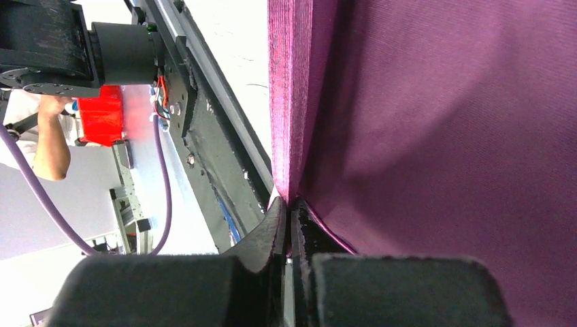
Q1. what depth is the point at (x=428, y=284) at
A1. approximately 0.03m

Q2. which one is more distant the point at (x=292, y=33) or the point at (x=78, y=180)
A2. the point at (x=78, y=180)

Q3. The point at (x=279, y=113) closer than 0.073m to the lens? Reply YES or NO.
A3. NO

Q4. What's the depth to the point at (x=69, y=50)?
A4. approximately 0.26m

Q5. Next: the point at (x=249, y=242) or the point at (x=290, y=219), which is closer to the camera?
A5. the point at (x=249, y=242)

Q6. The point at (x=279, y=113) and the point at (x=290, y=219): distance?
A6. approximately 0.04m

